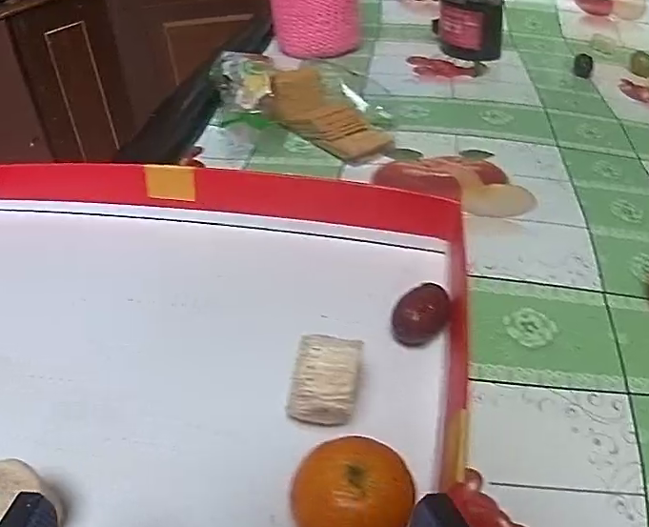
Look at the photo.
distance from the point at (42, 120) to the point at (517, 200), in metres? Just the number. 1.362
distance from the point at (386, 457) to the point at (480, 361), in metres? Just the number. 0.084
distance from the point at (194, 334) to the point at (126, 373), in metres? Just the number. 0.031
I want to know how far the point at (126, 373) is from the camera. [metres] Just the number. 0.205
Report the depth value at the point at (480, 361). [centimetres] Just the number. 22.0
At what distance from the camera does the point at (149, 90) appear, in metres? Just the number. 1.437
